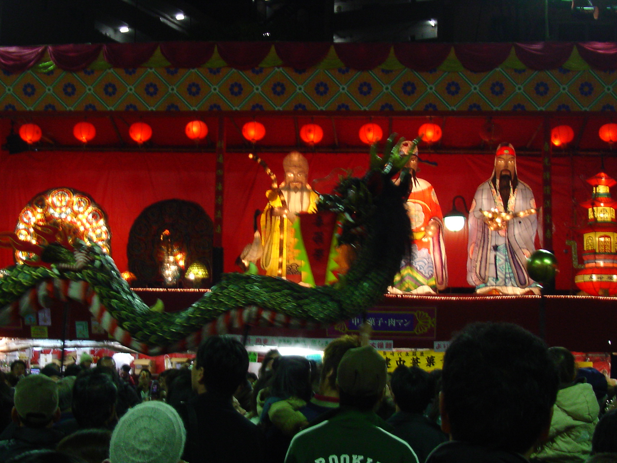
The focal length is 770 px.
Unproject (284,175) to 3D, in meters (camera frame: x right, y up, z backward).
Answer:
(-0.32, 0.73, -10.03)

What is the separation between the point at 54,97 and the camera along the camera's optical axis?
8.14 meters

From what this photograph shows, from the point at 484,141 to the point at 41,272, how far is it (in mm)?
7974

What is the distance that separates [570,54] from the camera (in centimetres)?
813

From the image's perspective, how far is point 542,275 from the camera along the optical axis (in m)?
7.55

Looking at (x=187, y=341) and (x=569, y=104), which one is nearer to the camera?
(x=187, y=341)

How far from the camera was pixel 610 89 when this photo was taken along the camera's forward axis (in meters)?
8.18

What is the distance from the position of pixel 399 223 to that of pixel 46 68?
20.8 feet

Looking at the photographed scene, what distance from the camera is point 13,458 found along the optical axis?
1.08m

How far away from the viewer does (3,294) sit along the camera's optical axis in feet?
8.78

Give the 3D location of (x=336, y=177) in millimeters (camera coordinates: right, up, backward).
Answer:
(325, 637, -9120)

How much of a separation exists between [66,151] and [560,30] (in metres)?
9.08

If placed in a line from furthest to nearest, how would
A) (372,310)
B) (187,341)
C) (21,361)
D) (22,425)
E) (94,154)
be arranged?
1. (94,154)
2. (372,310)
3. (21,361)
4. (187,341)
5. (22,425)

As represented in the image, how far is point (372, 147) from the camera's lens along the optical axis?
120 inches

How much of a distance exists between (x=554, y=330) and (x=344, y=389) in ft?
18.4

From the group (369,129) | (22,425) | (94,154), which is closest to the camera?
(22,425)

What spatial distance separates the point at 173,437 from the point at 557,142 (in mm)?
8226

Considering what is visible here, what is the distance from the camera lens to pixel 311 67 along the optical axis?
8.16 metres

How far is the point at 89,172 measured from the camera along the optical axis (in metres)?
10.5

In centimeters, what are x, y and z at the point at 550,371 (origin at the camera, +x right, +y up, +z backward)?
(36, -21, -118)

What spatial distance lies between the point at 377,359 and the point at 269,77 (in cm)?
645

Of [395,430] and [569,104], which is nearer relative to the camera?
[395,430]

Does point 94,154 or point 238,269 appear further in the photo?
point 94,154
